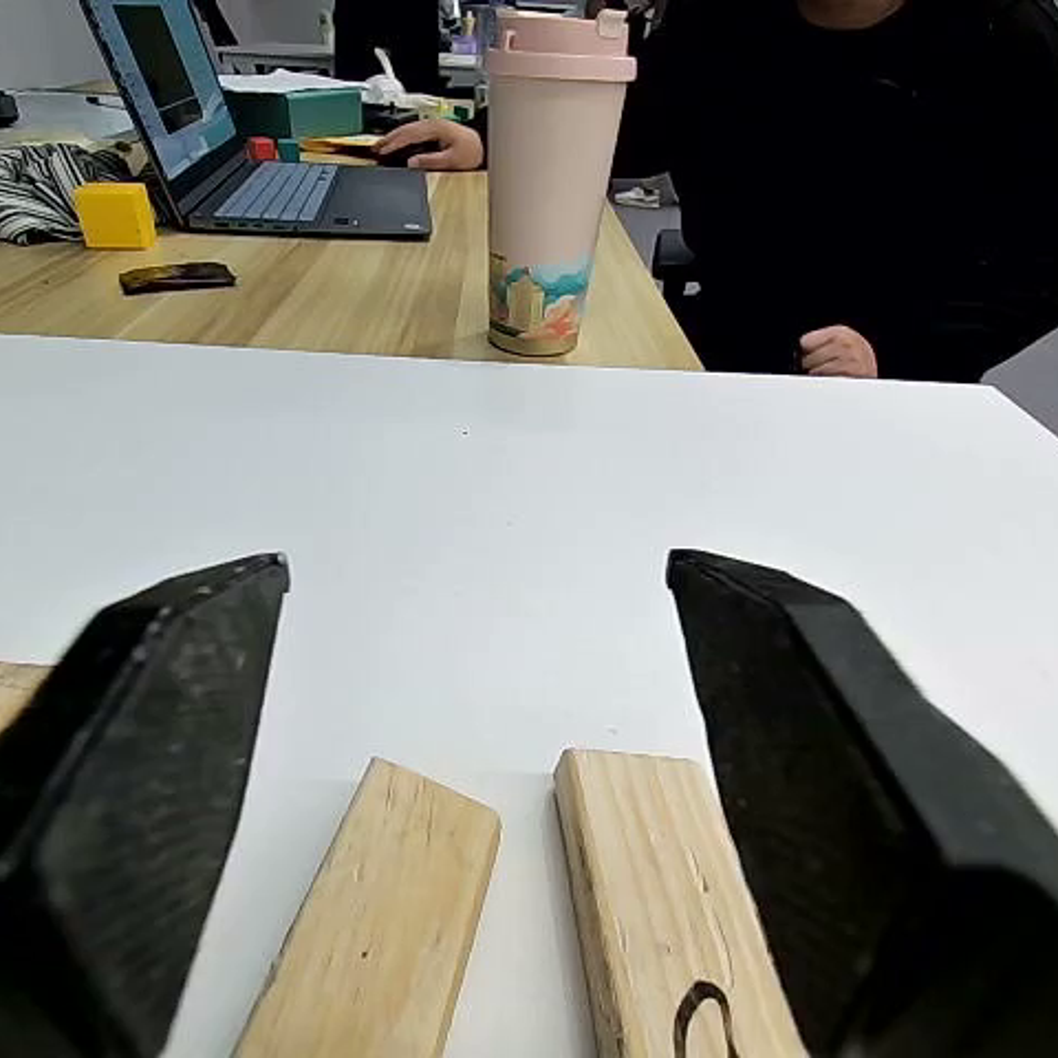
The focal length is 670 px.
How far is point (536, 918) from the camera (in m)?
0.168
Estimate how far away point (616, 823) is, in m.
0.165
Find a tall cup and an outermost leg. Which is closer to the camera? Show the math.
Tall cup: at (554, 175), depth: about 38.8 cm
Outermost leg: at (664, 891), depth: about 15.2 cm
Depths: 15.2 < 38.8
Closer to the camera: outermost leg
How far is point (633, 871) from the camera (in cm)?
15.5
